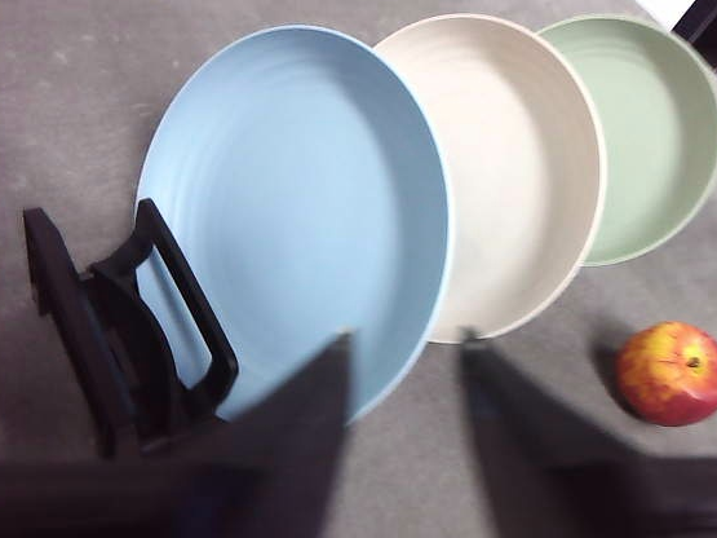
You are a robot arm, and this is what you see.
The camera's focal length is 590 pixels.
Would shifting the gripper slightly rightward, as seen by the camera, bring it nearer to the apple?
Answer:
yes
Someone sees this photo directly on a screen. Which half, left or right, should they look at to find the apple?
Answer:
right
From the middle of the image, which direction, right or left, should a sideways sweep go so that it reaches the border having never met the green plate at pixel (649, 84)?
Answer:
left
